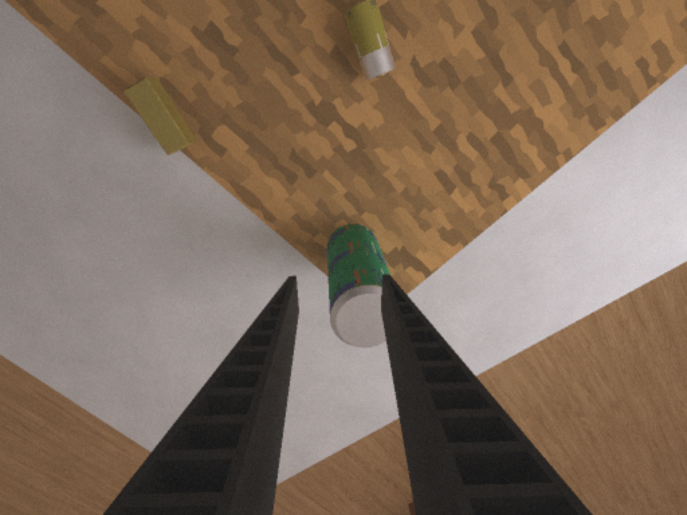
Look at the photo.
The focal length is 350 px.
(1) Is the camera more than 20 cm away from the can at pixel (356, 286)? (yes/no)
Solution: yes
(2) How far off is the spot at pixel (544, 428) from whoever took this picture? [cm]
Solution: 161.7
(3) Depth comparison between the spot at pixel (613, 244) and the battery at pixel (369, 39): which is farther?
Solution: spot at pixel (613, 244)
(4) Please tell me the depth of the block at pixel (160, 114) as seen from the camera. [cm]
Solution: 28.2
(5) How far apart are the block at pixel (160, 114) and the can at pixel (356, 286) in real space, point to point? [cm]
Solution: 21.0
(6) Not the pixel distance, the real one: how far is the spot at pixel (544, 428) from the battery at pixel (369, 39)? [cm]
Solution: 188.5
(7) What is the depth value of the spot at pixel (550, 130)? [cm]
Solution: 32.9
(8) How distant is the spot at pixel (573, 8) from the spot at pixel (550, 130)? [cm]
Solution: 9.5
